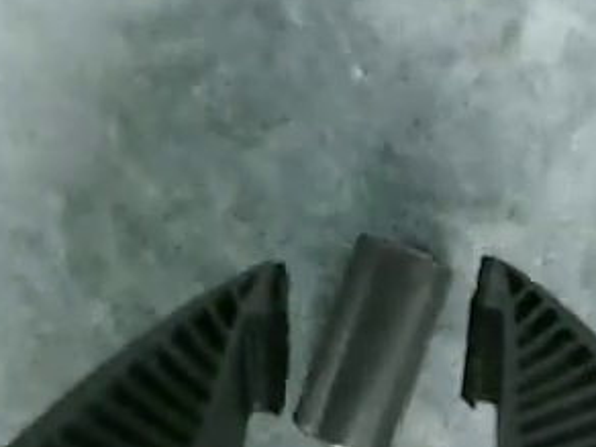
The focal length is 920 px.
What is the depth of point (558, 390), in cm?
10.1
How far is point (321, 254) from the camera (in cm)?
16.8
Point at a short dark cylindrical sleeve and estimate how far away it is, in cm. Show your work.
Pixel: (370, 348)
Opposite edges: (323, 330), (421, 364)
Apparent size = √((421 - 323)² + (364 - 330)²) = 104 px
True size ≈ 1.7 cm
Depth = focal length × true size / apparent size = 920 × 1.7 / 104 = 15.0 cm
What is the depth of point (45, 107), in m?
0.186
